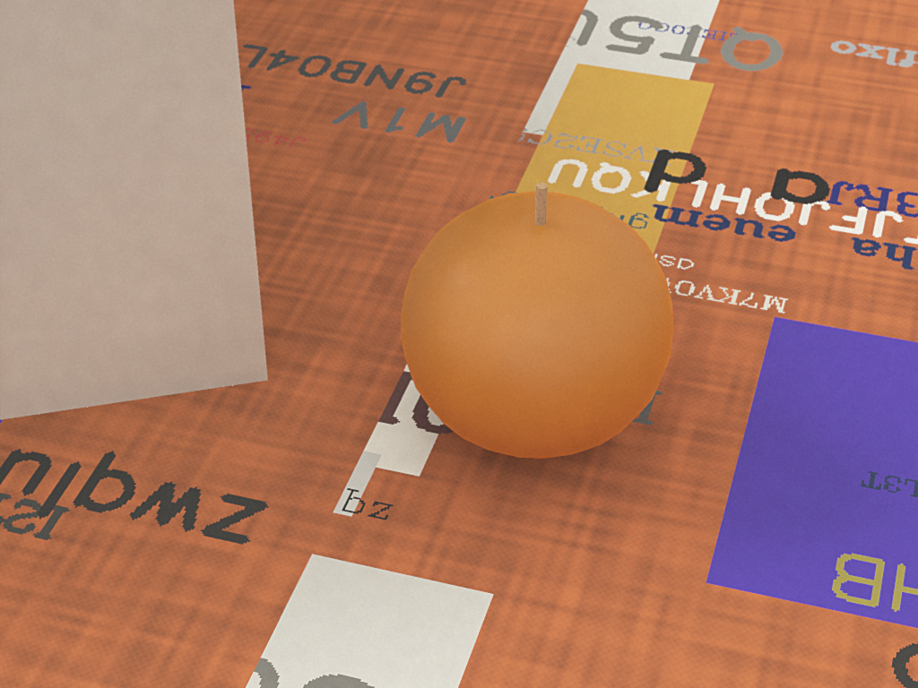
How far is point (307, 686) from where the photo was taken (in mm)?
374

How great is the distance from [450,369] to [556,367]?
0.025 metres

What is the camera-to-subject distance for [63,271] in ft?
1.364

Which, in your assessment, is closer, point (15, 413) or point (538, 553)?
point (538, 553)

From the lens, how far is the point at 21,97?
38.5 cm

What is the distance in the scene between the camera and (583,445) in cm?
40.9

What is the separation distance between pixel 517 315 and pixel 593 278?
0.019m

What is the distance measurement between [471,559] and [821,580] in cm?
7.9

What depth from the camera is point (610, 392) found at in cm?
39.7

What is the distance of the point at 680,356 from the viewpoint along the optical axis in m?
0.458

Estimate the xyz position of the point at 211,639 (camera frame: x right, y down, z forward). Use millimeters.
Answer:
(-54, 64, 384)

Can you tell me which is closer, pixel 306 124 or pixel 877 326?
pixel 877 326

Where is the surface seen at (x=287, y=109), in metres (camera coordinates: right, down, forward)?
(-0.054, -0.073, 0.551)

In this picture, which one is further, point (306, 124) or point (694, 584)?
point (306, 124)

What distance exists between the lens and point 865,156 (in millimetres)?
531

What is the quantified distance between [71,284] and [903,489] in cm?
20.4

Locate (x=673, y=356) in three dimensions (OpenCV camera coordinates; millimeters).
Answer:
(56, 3, 458)

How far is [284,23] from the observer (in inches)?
23.34

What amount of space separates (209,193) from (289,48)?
17.9 centimetres

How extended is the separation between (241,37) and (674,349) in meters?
0.207

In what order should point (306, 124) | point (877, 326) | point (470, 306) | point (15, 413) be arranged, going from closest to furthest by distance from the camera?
point (470, 306)
point (15, 413)
point (877, 326)
point (306, 124)

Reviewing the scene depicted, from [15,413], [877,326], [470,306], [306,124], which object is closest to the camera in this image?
[470,306]

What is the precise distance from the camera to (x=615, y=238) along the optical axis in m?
0.403
